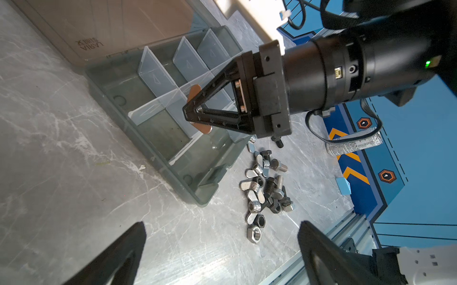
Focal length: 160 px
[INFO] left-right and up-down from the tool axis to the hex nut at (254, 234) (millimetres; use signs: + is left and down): (-59, 179)
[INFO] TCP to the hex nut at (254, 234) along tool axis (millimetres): 122
